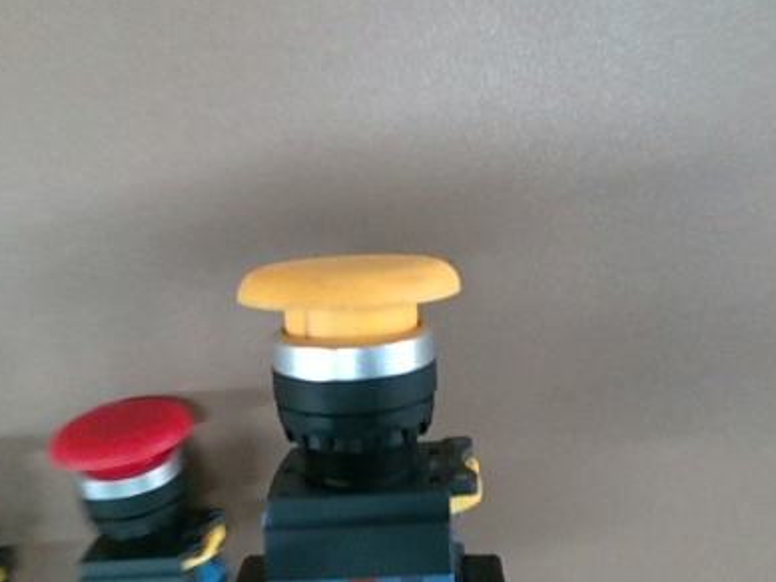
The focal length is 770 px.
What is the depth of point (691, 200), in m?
0.219
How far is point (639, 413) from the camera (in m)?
0.235
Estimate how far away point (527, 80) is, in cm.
21.3
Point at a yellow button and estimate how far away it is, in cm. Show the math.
Location: (348, 299)
Edge pixels: (238, 299), (437, 299)
Apparent size = 437 - 238 = 199 px
Real size ≈ 3.7 cm
Depth = focal length * real size / apparent size = 770 * 3.7 / 199 = 14.3 cm
